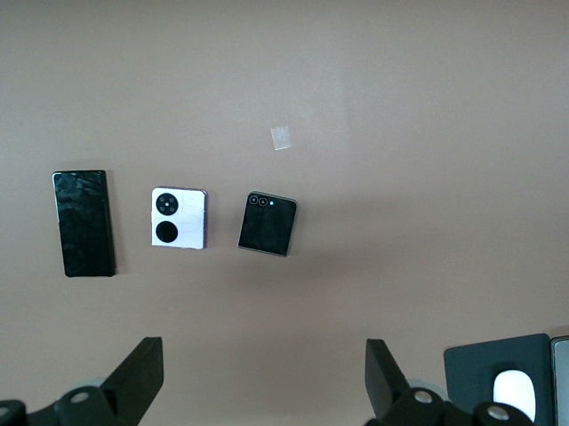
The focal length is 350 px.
The long black slab phone at pixel (84, 224) lies ahead of the gripper tips, along the gripper axis, by 33.3cm.
To be in line with the lilac-white phone at pixel (179, 219), the fingertips should slide 14.3cm to the left.
To line the gripper up with the long black slab phone at pixel (84, 224), it needs to move 28.3cm to the left.
The distance separating the black folded phone at pixel (268, 224) from the fingertips is 33.0cm.
Seen from the camera, the lilac-white phone at pixel (179, 219) lies at a depth of 48.6cm.
